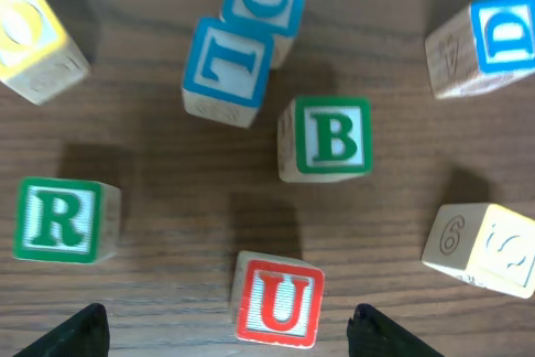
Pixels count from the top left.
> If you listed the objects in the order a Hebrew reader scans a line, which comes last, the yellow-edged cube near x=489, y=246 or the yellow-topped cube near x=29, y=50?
the yellow-topped cube
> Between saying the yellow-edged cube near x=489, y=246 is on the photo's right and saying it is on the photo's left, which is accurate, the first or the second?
the first
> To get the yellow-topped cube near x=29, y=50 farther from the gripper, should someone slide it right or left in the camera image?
left
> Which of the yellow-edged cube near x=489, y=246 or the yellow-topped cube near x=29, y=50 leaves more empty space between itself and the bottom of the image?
the yellow-topped cube
